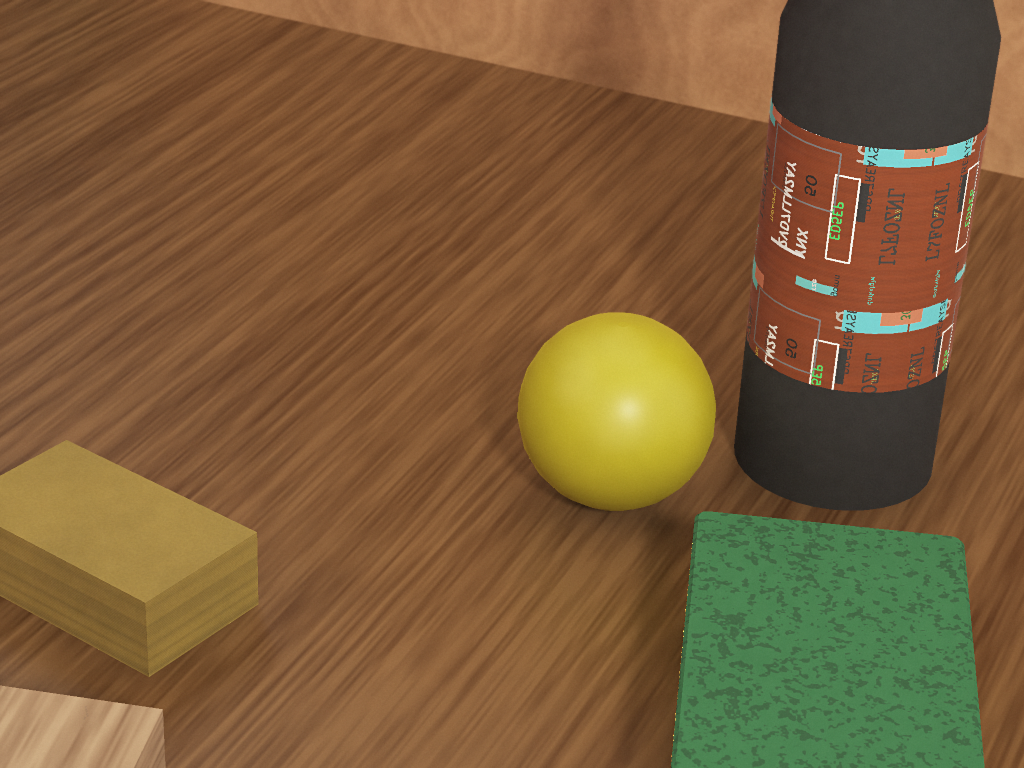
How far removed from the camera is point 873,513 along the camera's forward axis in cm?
65.8

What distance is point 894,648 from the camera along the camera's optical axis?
1.808 feet

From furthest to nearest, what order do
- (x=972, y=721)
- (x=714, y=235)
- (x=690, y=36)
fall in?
(x=690, y=36) > (x=714, y=235) > (x=972, y=721)

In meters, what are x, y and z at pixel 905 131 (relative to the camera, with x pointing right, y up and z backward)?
(0.104, 0.067, -0.599)

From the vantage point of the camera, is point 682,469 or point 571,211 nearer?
point 682,469

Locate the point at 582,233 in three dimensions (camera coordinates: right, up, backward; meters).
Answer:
(0.025, 0.054, -0.810)

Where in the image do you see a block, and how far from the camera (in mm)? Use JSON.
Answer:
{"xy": [120, 558], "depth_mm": 582}

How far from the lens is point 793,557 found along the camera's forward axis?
583 mm

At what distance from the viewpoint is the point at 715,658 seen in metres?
0.544

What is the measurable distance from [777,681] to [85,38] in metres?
0.526

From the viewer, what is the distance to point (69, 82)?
0.909 m

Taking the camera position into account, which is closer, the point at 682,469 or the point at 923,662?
the point at 923,662

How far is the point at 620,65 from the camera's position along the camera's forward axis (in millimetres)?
1007

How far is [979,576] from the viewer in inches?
24.90

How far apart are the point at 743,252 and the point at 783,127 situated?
18.6 centimetres

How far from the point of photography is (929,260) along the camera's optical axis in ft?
2.040

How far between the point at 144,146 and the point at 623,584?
326 millimetres

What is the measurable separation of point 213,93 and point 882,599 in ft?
1.423
